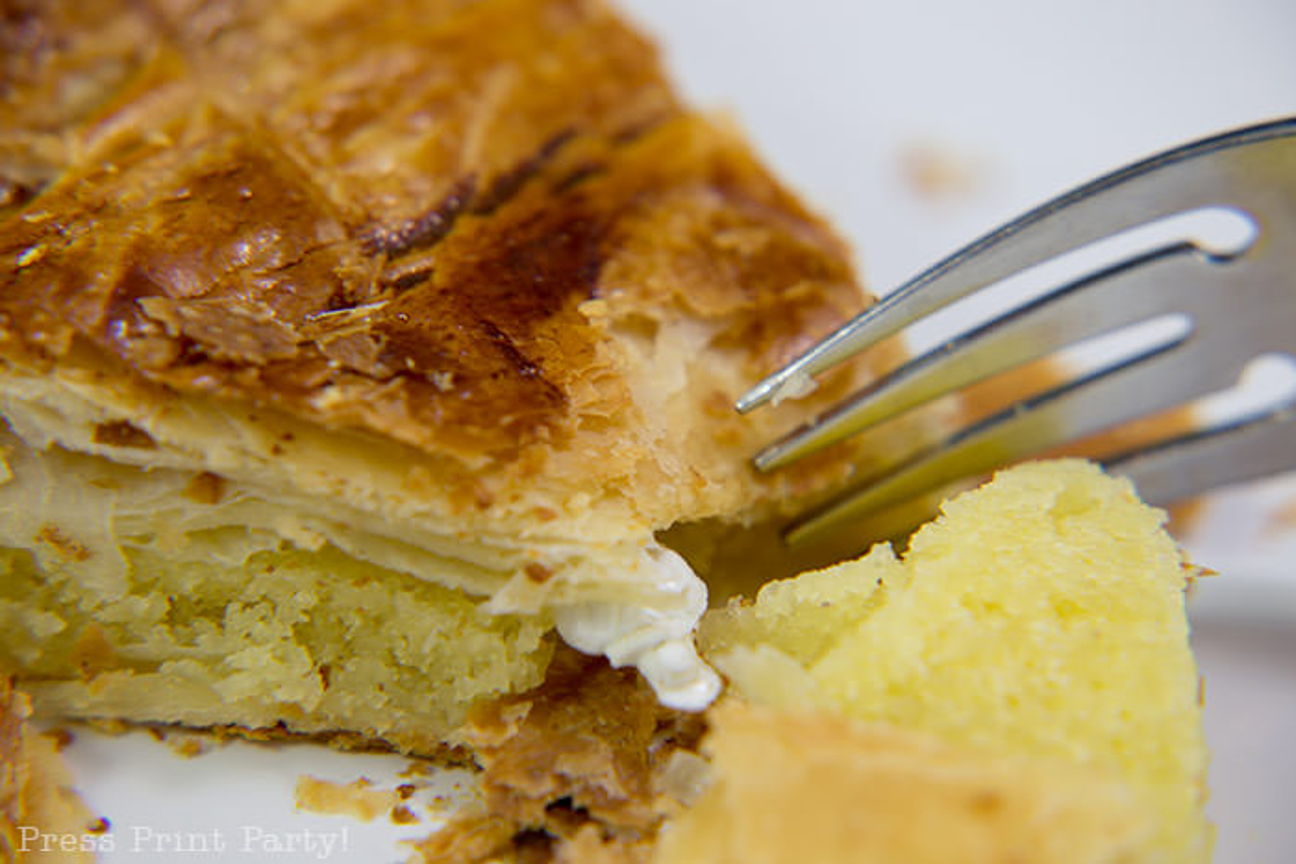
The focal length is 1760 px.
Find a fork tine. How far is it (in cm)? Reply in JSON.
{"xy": [1030, 433], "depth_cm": 14.2}
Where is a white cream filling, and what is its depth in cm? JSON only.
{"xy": [650, 631], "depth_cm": 12.8}
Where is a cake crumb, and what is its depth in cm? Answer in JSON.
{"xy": [345, 798], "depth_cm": 13.3}
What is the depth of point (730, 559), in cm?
14.4
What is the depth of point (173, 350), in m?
0.123
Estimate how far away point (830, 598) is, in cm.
12.7
